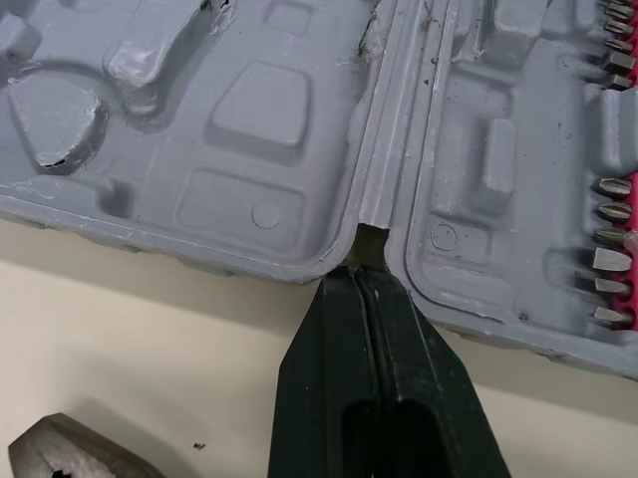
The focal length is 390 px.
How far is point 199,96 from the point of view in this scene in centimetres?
11.6

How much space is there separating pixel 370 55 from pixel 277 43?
32 millimetres

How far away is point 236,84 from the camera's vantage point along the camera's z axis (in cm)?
11.8

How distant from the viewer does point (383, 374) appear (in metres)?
0.06

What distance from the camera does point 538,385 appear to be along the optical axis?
10.6cm

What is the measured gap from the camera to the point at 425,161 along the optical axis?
10.1 cm

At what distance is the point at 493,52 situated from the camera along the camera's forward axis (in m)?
0.12

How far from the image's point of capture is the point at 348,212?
0.313 ft

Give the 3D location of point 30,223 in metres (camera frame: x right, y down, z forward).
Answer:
(-0.077, -0.005, 0.102)

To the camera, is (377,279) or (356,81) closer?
(377,279)

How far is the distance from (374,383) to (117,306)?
7.5cm

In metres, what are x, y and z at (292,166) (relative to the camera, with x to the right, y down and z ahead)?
(-0.008, -0.021, 0.112)

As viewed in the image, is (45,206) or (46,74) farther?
(46,74)

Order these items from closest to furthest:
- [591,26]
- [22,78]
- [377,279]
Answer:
1. [377,279]
2. [22,78]
3. [591,26]

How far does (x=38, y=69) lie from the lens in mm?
110

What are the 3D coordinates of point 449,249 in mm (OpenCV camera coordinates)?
(34, 2, 106)

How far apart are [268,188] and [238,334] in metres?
0.04

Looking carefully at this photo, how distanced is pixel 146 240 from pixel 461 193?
8.3cm

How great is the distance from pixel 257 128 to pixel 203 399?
0.07 m

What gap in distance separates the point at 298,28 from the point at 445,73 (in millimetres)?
51

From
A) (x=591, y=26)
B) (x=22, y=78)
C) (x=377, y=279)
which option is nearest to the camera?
(x=377, y=279)

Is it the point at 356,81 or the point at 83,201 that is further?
the point at 356,81

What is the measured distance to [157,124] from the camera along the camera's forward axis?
11.1cm
